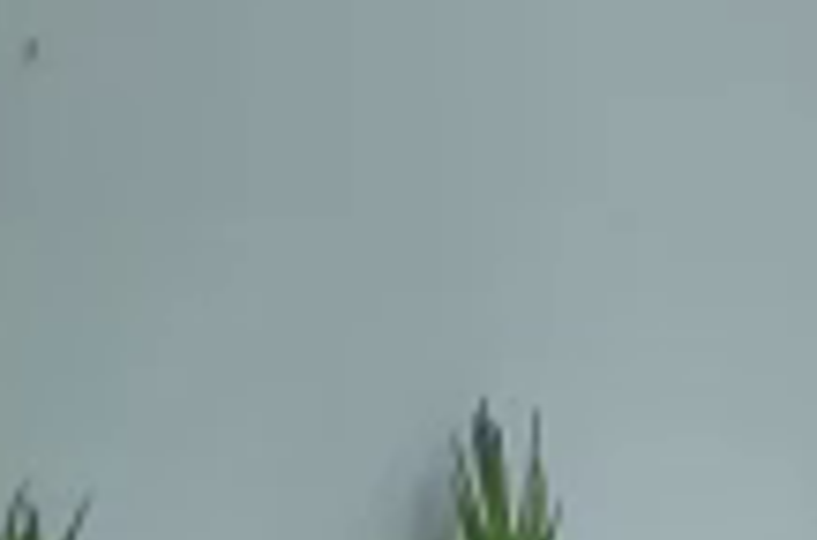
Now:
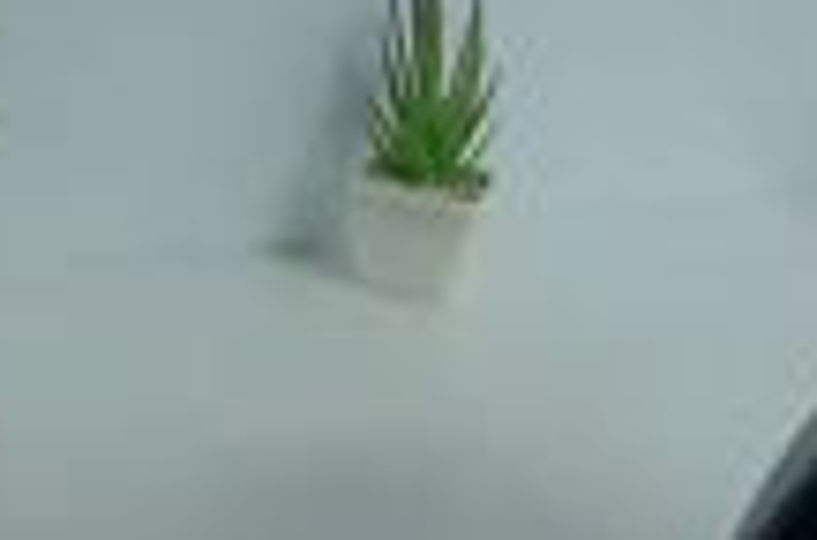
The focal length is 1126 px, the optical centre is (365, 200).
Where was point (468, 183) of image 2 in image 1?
out of view
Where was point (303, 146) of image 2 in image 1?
out of view
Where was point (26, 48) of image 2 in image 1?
out of view
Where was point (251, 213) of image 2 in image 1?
out of view
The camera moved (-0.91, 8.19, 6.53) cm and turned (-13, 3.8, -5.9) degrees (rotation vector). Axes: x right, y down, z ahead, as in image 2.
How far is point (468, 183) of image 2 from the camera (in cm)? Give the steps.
Match in image 1: out of view, so can't triangulate
Estimated depth ≈ 44.6 cm
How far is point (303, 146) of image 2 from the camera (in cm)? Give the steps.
Match in image 1: out of view, so can't triangulate
Estimated depth ≈ 46.1 cm
